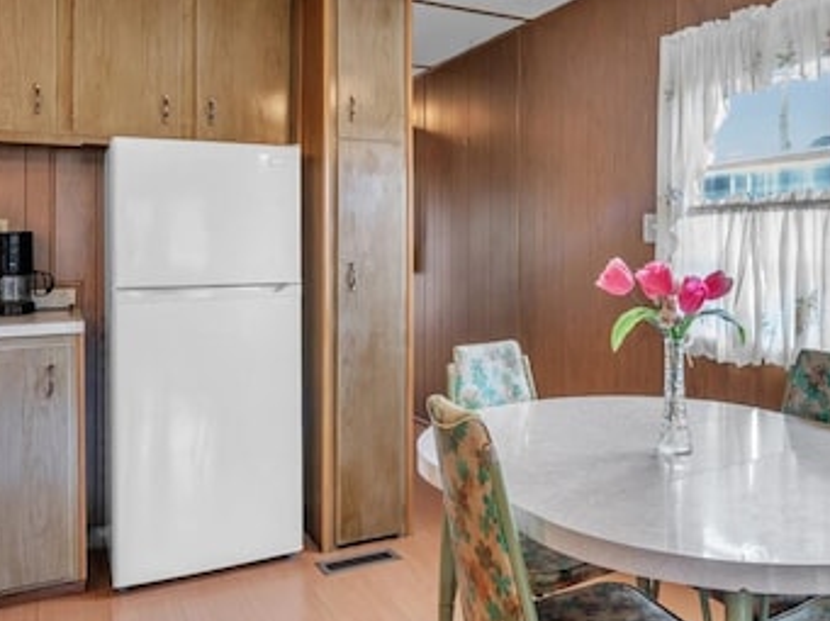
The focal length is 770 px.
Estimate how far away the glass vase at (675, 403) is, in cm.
181.3
